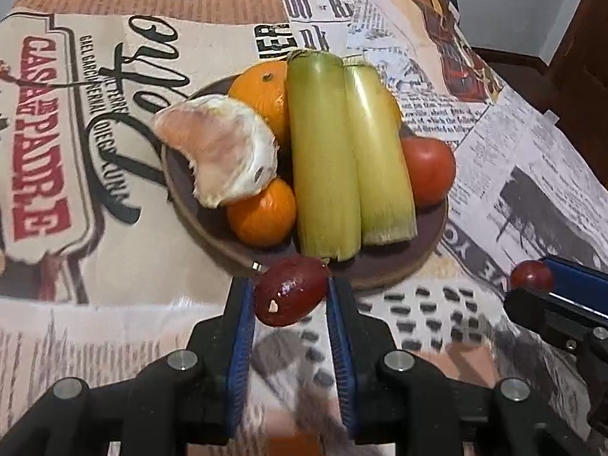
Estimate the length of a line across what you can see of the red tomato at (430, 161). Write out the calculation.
True size ≈ 4.5 cm
Opposite edges: (425, 137), (440, 204)
Apparent size = √((440 - 425)² + (204 - 137)²) = 69 px
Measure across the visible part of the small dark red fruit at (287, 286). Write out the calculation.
True size ≈ 1.9 cm
Opposite edges: (271, 266), (309, 313)
Apparent size = √((309 - 271)² + (313 - 266)²) = 60 px
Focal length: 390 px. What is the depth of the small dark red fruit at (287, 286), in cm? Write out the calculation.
Distance = focal length · true size / apparent size = 390 · 1.9 / 60 = 12.3 cm
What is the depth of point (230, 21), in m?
0.411
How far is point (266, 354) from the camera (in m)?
0.180
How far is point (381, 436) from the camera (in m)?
0.065
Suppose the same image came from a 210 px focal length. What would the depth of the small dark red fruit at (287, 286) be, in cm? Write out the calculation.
Distance = focal length · true size / apparent size = 210 · 1.9 / 60 = 6.7 cm
